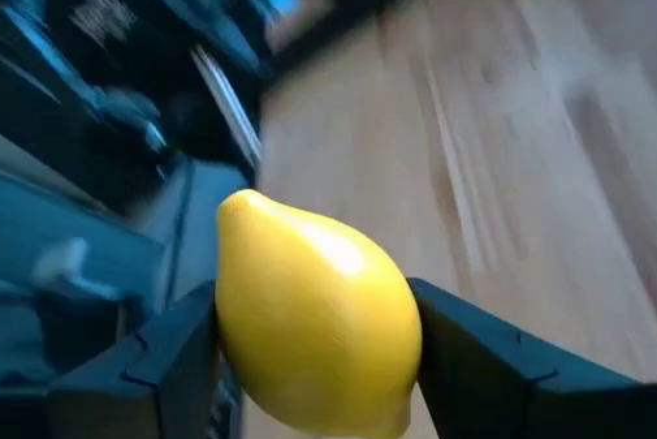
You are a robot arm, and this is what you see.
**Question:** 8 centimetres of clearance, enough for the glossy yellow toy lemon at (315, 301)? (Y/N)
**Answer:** Y

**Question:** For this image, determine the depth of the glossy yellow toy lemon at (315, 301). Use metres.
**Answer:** 0.08 metres

